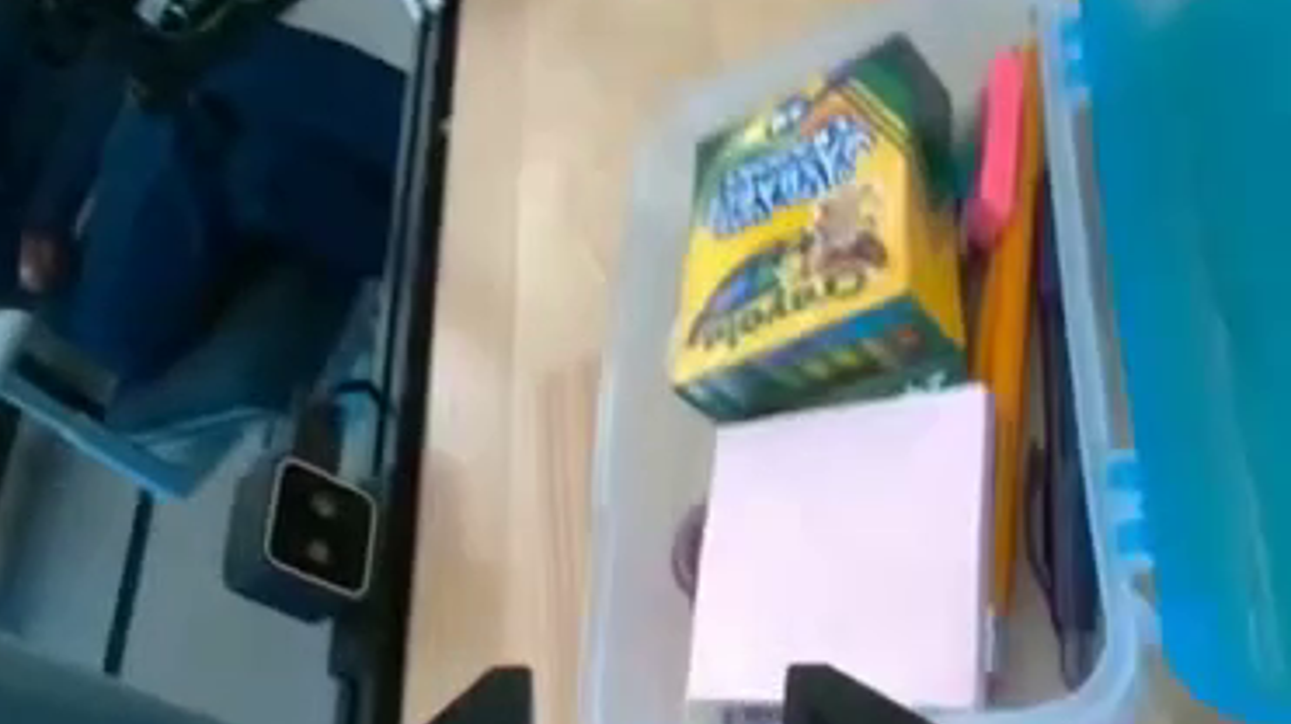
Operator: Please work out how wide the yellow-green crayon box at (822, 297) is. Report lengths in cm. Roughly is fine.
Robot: Approximately 7 cm
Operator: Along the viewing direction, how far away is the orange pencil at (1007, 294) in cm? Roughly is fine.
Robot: Approximately 28 cm
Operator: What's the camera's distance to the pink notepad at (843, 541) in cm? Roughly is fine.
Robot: Approximately 28 cm
